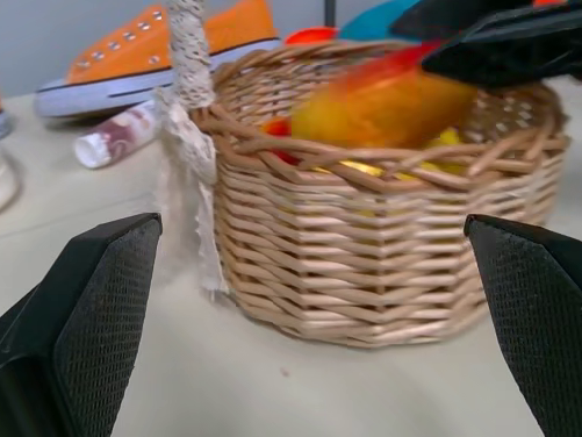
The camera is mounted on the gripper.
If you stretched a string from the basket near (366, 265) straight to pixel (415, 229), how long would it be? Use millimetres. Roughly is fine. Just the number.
25

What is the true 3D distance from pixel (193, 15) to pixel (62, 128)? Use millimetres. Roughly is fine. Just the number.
363

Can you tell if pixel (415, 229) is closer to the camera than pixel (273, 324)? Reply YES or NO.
YES

